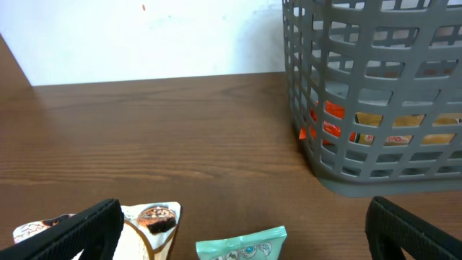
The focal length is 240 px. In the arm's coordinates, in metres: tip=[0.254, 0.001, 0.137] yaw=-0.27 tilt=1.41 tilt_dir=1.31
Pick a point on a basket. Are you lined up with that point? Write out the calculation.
Basket: pixel (372, 50)
Where the gripper would land if it went straight down: below the picture
Error right in the picture ≈ 0.100 m
Error up in the picture ≈ 0.104 m
Picture right, in the arm's axes = (cos(yaw), sin(yaw)) = (cos(-0.27), sin(-0.27)) = (0.964, -0.267)
Picture up, in the arm's axes = (-sin(yaw), cos(yaw)) = (0.267, 0.964)
Move = error right · picture right + error up · picture up = 0.100 · (0.964, -0.267) + 0.104 · (0.267, 0.964) = (0.124, 0.074) m
Goal = tip + move = (0.254, 0.001) + (0.124, 0.074) = (0.378, 0.075) m
Distance to move = √(0.124² + 0.074²) = 0.144 m
Lined up (within 0.02 m)? 0.144 ≥ 0.02, so no
